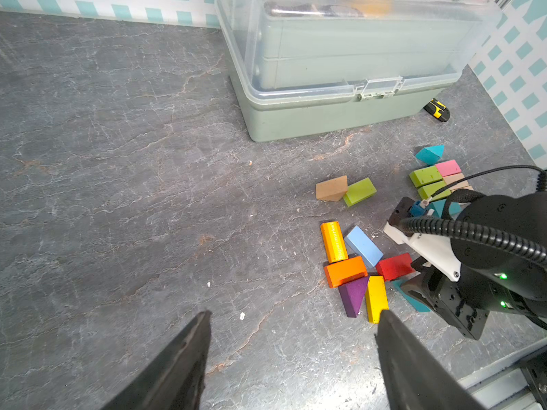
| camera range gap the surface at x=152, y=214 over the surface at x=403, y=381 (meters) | 0.27 |
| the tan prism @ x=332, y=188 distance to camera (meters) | 0.38 |
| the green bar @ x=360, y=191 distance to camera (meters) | 0.39 |
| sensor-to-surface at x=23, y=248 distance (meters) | 0.31 |
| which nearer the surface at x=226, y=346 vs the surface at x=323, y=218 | surface at x=226, y=346 |
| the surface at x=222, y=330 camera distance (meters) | 0.30 |
